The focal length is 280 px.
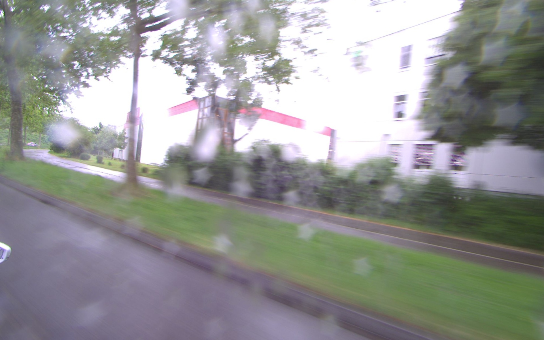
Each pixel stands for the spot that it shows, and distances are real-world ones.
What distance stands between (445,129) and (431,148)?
9847 millimetres

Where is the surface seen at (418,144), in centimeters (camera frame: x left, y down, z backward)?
(-1118, -247, -2152)

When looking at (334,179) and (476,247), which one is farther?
(334,179)

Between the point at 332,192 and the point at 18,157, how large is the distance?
19963 millimetres

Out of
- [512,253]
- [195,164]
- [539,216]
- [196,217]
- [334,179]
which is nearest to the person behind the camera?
[196,217]

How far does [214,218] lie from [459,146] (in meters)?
10.8

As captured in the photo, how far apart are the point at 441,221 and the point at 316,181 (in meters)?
5.15

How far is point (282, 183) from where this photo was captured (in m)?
14.1

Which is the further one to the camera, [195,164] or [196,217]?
[195,164]

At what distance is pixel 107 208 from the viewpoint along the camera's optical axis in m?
6.98

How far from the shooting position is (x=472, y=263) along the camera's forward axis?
617 cm

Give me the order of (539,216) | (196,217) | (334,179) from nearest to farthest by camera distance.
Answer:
1. (196,217)
2. (539,216)
3. (334,179)

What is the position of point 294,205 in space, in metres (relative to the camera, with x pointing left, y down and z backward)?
(-0.96, 1.22, -12.81)

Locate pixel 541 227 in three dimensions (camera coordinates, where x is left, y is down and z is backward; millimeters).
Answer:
(-8539, 1518, -8908)

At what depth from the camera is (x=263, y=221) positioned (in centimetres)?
739

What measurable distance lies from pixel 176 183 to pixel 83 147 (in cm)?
2520

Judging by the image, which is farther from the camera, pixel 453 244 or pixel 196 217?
pixel 453 244

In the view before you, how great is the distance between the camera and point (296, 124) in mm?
39162

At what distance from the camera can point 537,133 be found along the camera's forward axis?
28.1 feet

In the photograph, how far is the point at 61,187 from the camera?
881cm

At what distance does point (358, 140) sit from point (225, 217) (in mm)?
20937

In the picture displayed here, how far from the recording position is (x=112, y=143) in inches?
2013

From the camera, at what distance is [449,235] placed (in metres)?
9.63
